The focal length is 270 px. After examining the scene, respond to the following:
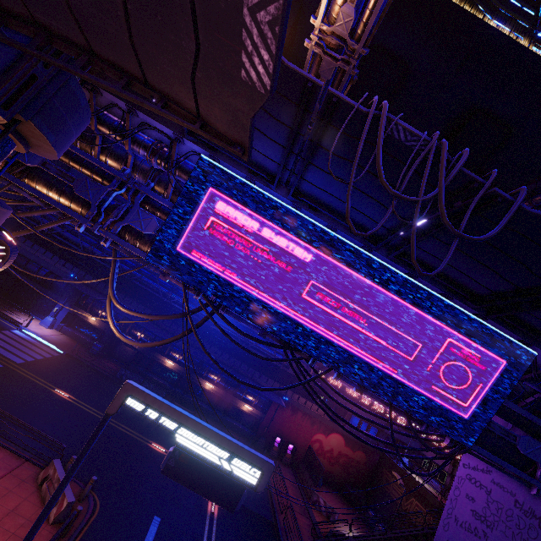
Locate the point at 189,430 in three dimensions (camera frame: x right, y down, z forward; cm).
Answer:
(-248, 491, 830)

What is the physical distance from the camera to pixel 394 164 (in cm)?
673

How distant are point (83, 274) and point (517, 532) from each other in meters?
38.4

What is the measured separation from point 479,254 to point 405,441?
33.3 m

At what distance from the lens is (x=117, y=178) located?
34.2 feet

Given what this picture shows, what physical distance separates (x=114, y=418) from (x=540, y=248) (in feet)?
84.1

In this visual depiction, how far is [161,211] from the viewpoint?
1084cm

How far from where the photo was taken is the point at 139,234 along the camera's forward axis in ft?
34.9

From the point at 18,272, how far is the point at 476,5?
339 feet

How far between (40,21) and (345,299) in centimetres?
962

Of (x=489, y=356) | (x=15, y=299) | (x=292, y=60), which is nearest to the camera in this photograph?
(x=489, y=356)

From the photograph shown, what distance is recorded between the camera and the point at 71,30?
11.7 ft

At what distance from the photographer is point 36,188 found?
10.7 metres

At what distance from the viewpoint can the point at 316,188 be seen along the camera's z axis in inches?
364

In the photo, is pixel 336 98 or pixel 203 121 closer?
pixel 203 121

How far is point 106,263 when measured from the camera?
102 feet

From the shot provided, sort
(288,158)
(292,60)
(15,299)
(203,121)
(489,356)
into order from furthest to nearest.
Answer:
(292,60)
(15,299)
(489,356)
(288,158)
(203,121)

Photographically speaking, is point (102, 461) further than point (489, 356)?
Yes

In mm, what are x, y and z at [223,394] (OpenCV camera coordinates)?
(-5268, 13906, 30375)

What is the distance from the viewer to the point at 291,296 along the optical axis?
9.92m

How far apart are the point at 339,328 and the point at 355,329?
23.3 inches

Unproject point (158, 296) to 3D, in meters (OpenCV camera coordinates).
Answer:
(-12.48, 2.87, 30.14)

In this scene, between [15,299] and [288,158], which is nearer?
[288,158]
